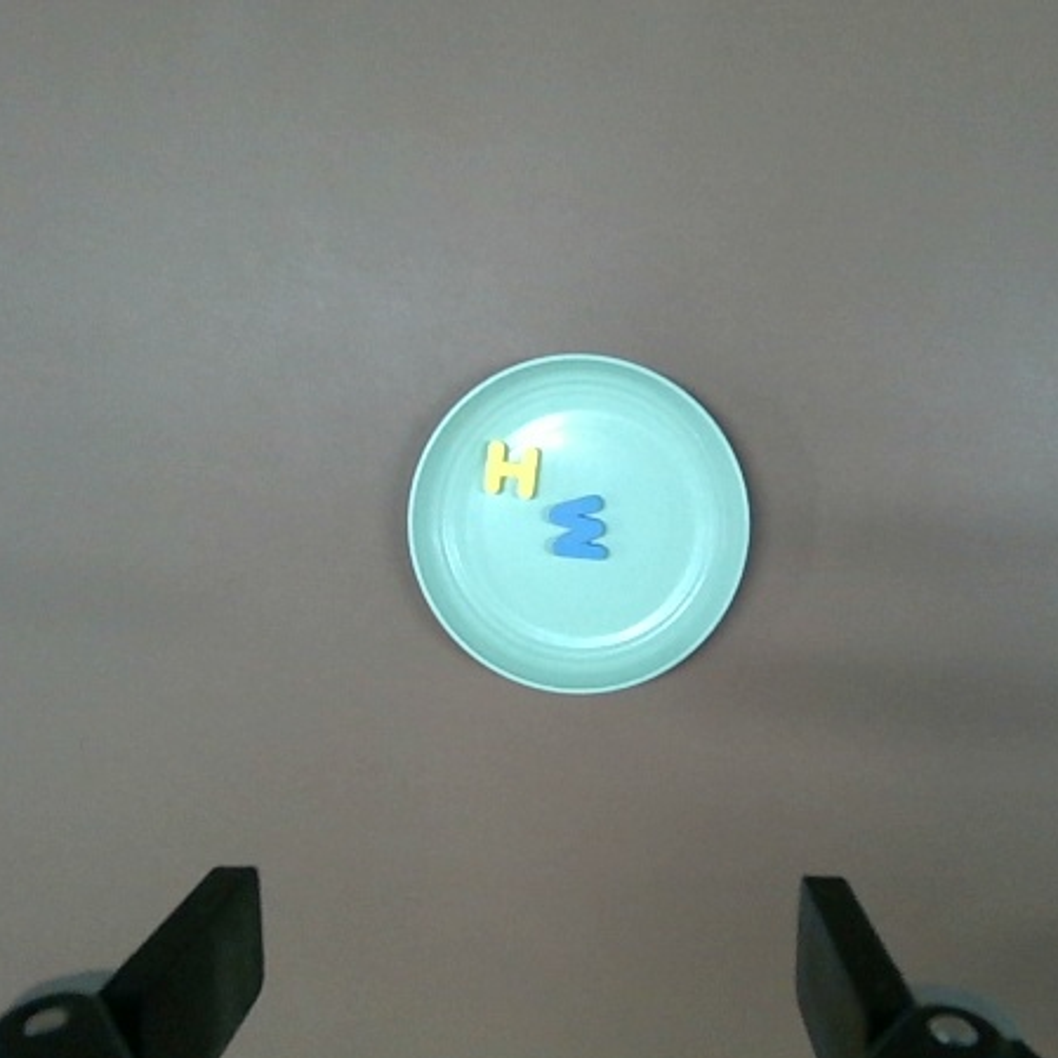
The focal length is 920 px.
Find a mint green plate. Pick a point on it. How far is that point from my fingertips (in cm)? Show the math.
Where the fingertips would meet: pixel (532, 921), depth ≈ 16.4 cm
Mint green plate: pixel (653, 613), depth ≈ 55.8 cm
Forward = object depth - fingertip depth = 55.8 - 16.4 = 39.4 cm
Right of the fingertips ≈ 5.0 cm
Down from the fingertips ≈ -3.9 cm
Distance = √(forward² + right² + down²) = √(39.4² + 5.0² + (-3.9)²) = 39.9 cm
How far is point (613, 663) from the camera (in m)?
0.557
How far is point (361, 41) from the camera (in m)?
0.521
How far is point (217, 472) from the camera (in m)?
0.567
